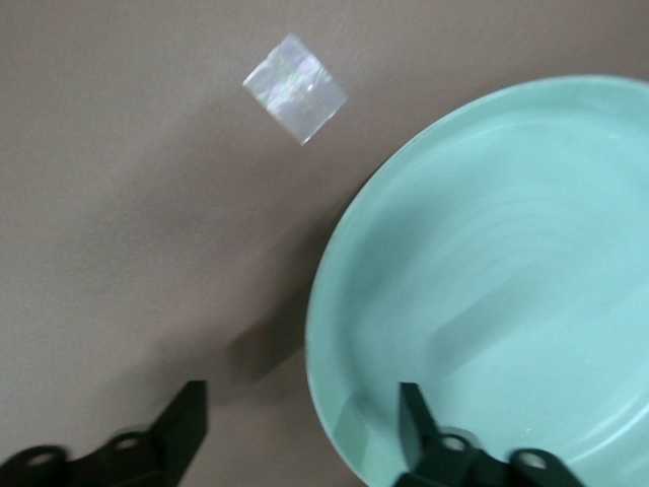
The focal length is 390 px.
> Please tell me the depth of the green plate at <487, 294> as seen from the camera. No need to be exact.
I'd estimate 16 centimeters.
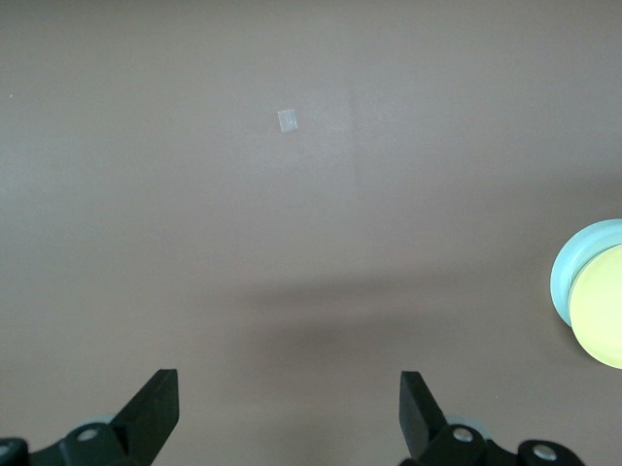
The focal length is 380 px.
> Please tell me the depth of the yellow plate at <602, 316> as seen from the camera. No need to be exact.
I'd estimate 45 centimeters.
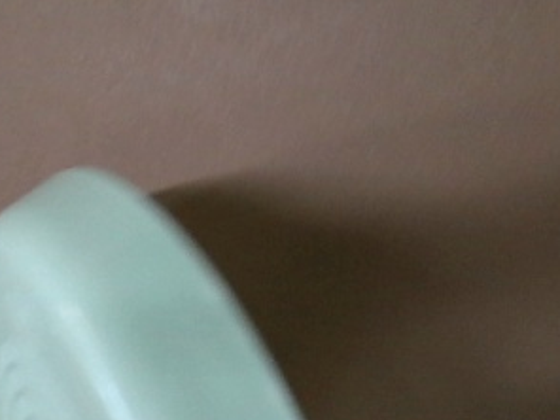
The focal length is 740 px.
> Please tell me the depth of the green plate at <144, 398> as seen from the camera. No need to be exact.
I'd estimate 10 centimeters.
